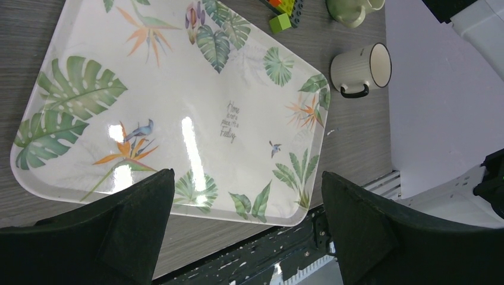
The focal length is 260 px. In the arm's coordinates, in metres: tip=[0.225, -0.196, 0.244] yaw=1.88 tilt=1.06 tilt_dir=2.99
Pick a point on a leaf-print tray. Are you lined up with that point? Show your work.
Leaf-print tray: at (172, 90)
Spot straight below the gripper: (141, 161)
Error right in the image ≈ 0.038 m
Error up in the image ≈ 0.095 m
Image right, in the arm's axes = (cos(yaw), sin(yaw)) = (cos(1.88), sin(1.88)) = (-0.304, 0.953)
Image up, in the arm's axes = (-sin(yaw), cos(yaw)) = (-0.953, -0.304)
Move = error right × image right + error up × image up = 0.038 × (-0.304, 0.953) + 0.095 × (-0.953, -0.304) = (-0.102, 0.007) m
New position = tip + move = (0.225, -0.196) + (-0.102, 0.007) = (0.123, -0.189) m
Length of the move = √((-0.102)² + 0.007²) = 0.102 m
Lined up (within 0.02 m)? 0.102 ≥ 0.02, so no
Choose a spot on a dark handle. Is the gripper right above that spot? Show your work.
Dark handle: at (358, 95)
Spot straight below the gripper: (141, 161)
Error right in the image ≈ 0.382 m
Error up in the image ≈ 0.122 m
Image right, in the arm's axes = (cos(yaw), sin(yaw)) = (cos(1.88), sin(1.88)) = (-0.304, 0.953)
Image up, in the arm's axes = (-sin(yaw), cos(yaw)) = (-0.953, -0.304)
Move = error right × image right + error up × image up = 0.382 × (-0.304, 0.953) + 0.122 × (-0.953, -0.304) = (-0.232, 0.327) m
New position = tip + move = (0.225, -0.196) + (-0.232, 0.327) = (-0.007, 0.131) m
Length of the move = √((-0.232)² + 0.327²) = 0.401 m
Lined up (within 0.02 m)? 0.401 ≥ 0.02, so no
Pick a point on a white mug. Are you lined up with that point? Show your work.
White mug: at (361, 67)
Spot straight below the gripper: (141, 161)
Error right in the image ≈ 0.382 m
Error up in the image ≈ 0.175 m
Image right, in the arm's axes = (cos(yaw), sin(yaw)) = (cos(1.88), sin(1.88)) = (-0.304, 0.953)
Image up, in the arm's axes = (-sin(yaw), cos(yaw)) = (-0.953, -0.304)
Move = error right × image right + error up × image up = 0.382 × (-0.304, 0.953) + 0.175 × (-0.953, -0.304) = (-0.283, 0.311) m
New position = tip + move = (0.225, -0.196) + (-0.283, 0.311) = (-0.058, 0.115) m
Length of the move = √((-0.283)² + 0.311²) = 0.420 m
Lined up (within 0.02 m)? 0.420 ≥ 0.02, so no
